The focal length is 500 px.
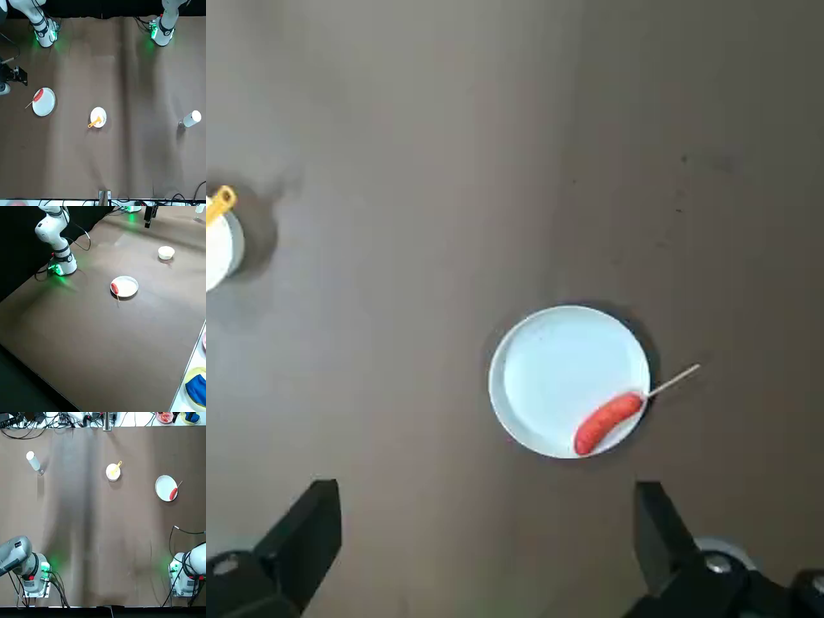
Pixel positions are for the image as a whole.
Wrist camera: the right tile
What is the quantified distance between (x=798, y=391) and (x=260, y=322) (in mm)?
637

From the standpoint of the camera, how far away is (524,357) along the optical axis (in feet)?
1.891

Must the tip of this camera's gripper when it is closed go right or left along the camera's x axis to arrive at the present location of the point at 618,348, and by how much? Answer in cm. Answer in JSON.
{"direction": "right", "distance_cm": 12.5}

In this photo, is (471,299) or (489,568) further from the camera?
(489,568)

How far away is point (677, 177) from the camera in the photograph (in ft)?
1.766

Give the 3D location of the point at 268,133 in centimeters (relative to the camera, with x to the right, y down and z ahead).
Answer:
(-27.4, -19.4, 55.4)

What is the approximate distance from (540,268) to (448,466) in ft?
0.880

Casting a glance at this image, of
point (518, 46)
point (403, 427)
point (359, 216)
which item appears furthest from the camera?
point (403, 427)

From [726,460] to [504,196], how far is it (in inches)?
16.00

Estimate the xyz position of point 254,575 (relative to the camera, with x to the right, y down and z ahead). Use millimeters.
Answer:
(-49, 50, 93)

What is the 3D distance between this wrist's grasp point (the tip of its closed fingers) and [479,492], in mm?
493

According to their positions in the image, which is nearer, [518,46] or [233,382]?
[518,46]

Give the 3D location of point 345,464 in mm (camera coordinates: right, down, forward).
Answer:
(-211, 193, 619)

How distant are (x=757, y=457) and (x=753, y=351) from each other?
0.429 ft

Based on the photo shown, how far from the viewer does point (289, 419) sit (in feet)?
2.008

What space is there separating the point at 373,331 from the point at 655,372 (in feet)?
1.097

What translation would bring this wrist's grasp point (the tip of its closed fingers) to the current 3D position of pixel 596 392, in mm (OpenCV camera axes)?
(103, 43, 424)

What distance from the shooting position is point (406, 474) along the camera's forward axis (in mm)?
617

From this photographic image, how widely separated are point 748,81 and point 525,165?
0.814ft

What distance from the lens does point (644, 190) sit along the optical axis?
543mm

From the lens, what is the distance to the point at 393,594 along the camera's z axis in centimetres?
64.8

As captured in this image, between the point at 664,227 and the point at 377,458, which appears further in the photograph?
the point at 377,458

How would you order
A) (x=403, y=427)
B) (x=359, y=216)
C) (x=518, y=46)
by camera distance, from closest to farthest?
(x=518, y=46)
(x=359, y=216)
(x=403, y=427)

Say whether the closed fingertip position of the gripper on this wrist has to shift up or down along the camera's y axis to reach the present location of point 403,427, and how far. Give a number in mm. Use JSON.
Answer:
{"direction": "down", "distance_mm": 88}

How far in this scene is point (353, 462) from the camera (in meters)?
0.618

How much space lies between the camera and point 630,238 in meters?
0.553

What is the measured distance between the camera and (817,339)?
560mm
